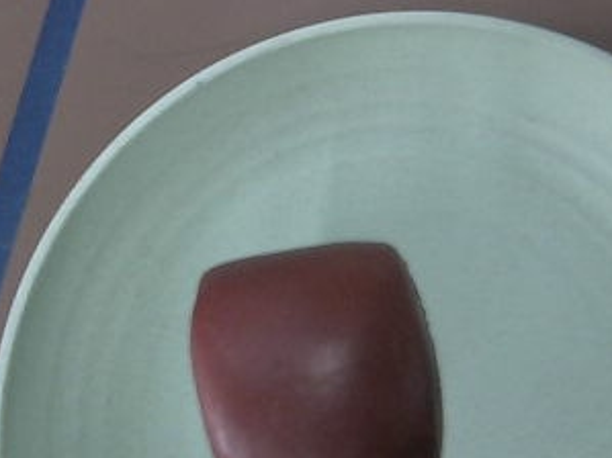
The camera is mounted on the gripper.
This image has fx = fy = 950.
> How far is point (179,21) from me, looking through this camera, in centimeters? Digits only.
25.7
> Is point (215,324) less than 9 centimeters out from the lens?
No
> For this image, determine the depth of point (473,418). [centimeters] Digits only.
23.9
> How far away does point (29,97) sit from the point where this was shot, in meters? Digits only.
0.252
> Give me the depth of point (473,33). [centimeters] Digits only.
23.2
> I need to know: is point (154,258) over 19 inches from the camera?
No
